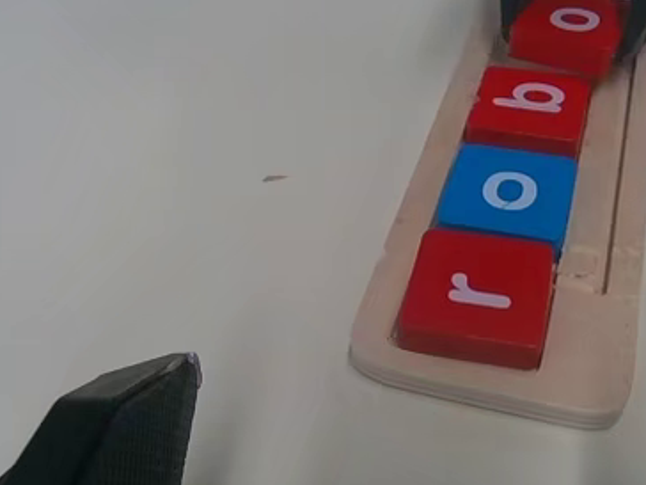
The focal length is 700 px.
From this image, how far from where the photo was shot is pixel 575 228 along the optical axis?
0.584 ft

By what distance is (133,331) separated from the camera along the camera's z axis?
0.183m

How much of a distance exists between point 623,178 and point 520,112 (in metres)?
0.035

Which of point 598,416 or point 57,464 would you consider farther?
point 598,416

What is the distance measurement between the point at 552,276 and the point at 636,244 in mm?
32

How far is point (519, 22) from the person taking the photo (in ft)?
0.742

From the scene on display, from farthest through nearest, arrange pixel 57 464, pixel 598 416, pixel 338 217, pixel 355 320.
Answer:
pixel 338 217 > pixel 355 320 > pixel 598 416 > pixel 57 464

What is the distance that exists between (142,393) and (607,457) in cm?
10.3

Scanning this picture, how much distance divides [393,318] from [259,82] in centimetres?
12.3

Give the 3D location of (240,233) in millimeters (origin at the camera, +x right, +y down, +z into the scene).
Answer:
(-23, -2, 202)

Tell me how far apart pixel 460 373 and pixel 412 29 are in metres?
0.160

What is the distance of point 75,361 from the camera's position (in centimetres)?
17.8

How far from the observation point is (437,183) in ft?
0.654

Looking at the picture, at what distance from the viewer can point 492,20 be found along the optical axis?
0.263 metres

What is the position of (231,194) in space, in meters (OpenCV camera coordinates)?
(-0.027, -0.014, 0.215)

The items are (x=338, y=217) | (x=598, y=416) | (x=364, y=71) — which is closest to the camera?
(x=598, y=416)

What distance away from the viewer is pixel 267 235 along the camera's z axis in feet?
0.658

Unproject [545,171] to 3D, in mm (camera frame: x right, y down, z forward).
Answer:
(59, -19, 185)

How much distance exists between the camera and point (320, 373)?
16.5 cm

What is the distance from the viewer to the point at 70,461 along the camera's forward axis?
0.068m

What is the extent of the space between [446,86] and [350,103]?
0.033 meters

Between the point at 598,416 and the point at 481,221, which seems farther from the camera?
the point at 481,221

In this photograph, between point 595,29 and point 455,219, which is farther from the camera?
point 595,29
